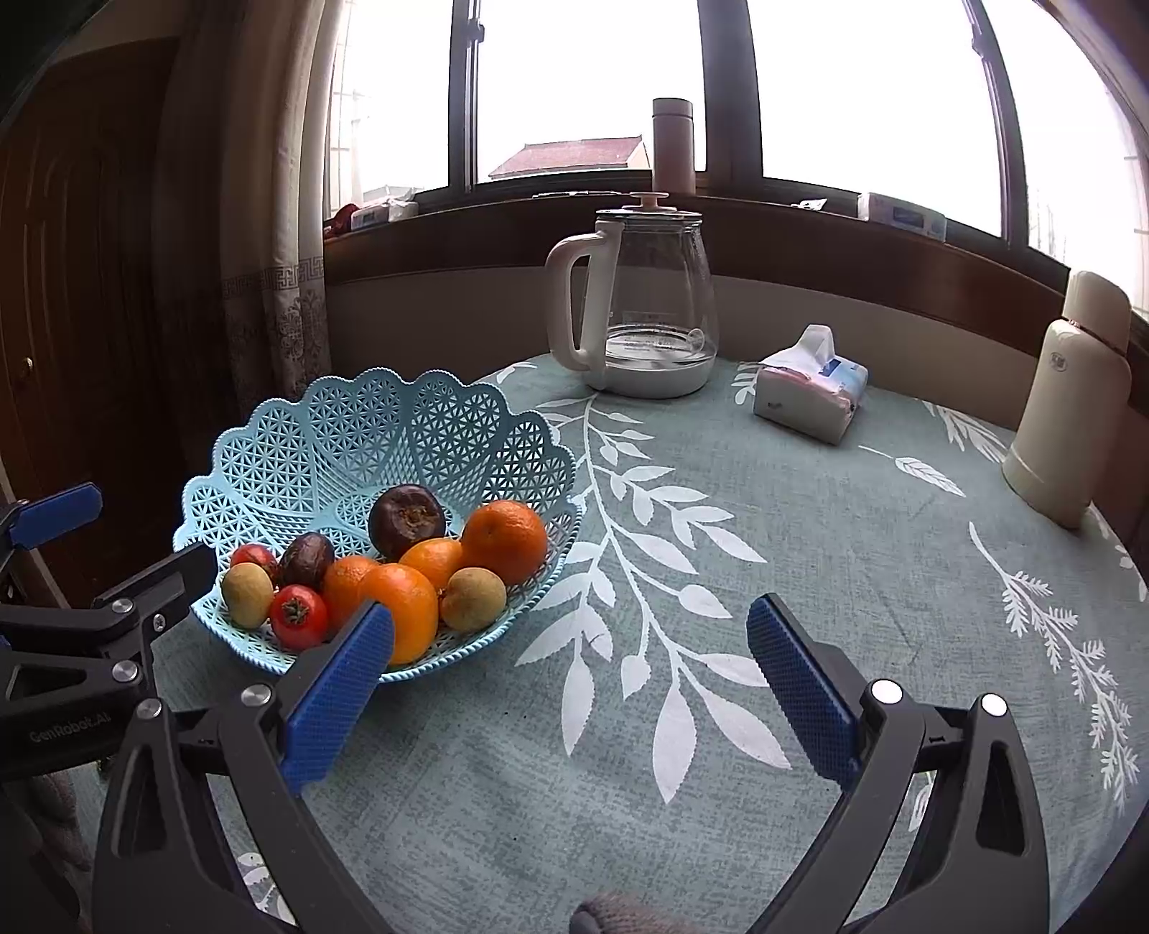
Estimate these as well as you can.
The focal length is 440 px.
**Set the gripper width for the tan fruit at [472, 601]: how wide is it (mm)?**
Around 24 millimetres

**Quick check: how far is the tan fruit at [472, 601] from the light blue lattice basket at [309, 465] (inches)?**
Around 6.6 inches

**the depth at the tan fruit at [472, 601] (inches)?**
Around 6.6 inches

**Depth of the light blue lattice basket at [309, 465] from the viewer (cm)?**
Around 25.4 centimetres

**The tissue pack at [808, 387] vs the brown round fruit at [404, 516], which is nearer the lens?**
The brown round fruit

